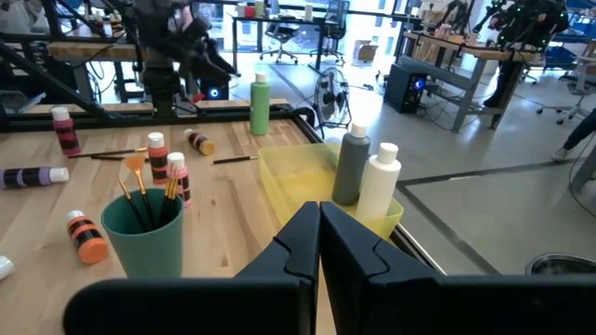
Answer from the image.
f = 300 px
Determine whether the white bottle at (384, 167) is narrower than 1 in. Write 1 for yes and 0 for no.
0
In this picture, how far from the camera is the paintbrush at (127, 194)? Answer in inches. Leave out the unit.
14.3
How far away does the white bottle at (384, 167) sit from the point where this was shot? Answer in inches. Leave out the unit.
17.8
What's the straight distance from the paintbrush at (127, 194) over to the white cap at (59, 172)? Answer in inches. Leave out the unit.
11.7
